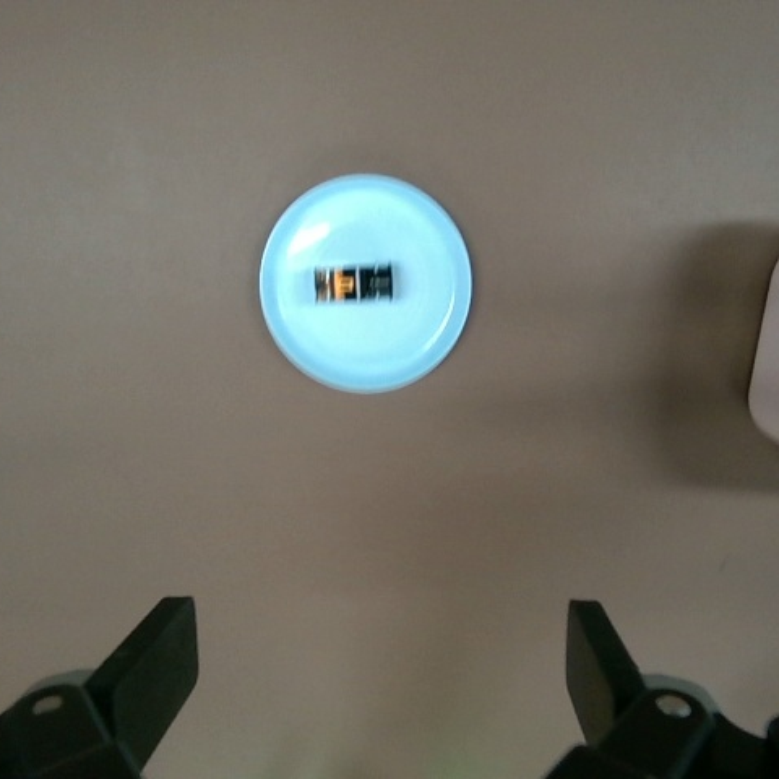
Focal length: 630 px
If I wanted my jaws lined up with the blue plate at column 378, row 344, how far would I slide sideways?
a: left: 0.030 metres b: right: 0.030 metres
a

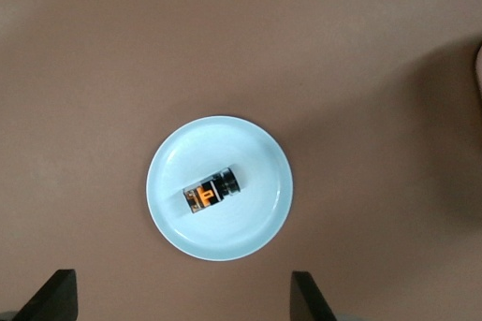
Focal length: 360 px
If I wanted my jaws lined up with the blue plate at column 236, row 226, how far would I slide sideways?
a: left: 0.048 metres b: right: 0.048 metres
b

